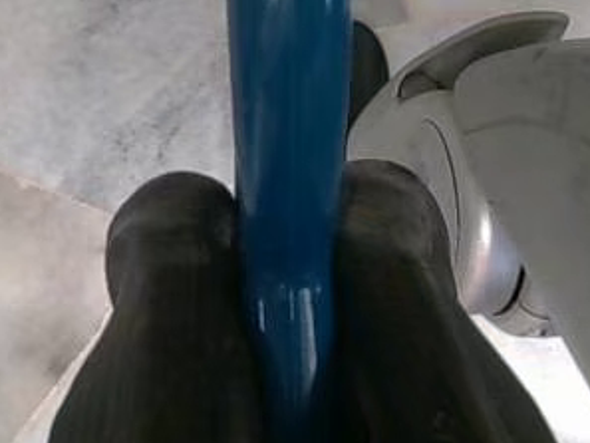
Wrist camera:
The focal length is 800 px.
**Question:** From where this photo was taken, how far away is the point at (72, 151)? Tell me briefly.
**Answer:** That's 61.5cm.

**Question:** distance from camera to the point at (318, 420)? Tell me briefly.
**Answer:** I'd say 7.1cm.

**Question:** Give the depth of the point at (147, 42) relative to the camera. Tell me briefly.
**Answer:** Somewhere near 60.0cm.

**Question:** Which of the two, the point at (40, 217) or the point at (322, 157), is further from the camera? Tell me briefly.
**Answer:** The point at (40, 217) is more distant.

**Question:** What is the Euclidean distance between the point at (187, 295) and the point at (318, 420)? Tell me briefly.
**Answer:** About 1.6cm.

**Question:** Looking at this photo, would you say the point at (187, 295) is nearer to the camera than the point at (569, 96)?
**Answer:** yes

